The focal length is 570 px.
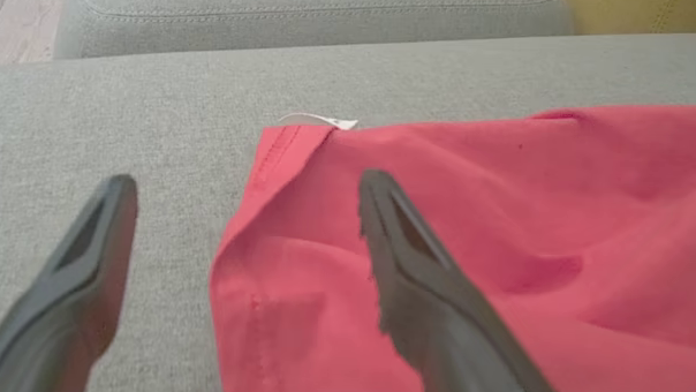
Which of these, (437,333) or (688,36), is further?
(688,36)

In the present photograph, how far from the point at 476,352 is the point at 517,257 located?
0.146 metres

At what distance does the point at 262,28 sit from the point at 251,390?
440mm

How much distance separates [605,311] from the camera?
7.75 inches

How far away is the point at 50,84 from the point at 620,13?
605 mm

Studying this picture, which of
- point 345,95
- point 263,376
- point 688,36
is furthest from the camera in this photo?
point 688,36

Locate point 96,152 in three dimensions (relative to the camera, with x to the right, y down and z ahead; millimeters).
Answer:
(-121, -20, 256)

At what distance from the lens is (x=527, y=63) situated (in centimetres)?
38.6

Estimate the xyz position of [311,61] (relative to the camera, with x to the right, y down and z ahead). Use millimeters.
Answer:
(-24, -88, 364)

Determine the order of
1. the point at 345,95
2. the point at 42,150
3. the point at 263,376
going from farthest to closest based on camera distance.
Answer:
the point at 345,95 → the point at 42,150 → the point at 263,376

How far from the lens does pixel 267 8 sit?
0.531 meters

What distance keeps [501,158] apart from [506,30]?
42.0 centimetres

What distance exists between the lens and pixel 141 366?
0.176 m

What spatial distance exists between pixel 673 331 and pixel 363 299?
0.322 feet

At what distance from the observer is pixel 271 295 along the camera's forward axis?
0.159 metres

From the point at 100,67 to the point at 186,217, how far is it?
0.169 metres

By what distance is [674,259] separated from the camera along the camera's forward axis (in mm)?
199

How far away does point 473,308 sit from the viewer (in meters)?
0.080

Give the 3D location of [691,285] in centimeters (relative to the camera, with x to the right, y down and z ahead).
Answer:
(10.4, 2.7, 19.5)

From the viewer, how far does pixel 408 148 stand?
0.214 metres

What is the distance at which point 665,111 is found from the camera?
268 millimetres

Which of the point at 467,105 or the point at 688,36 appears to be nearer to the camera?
the point at 467,105
